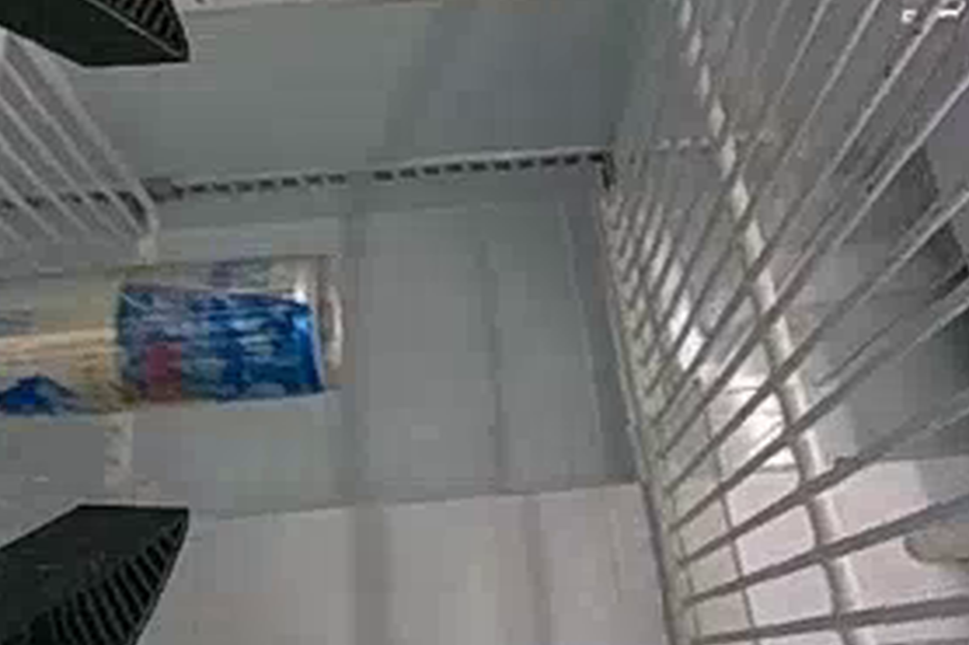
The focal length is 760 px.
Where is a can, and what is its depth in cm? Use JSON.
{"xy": [102, 343], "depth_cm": 25.7}
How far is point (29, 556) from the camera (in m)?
0.141
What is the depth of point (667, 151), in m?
0.334
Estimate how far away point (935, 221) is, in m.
0.146
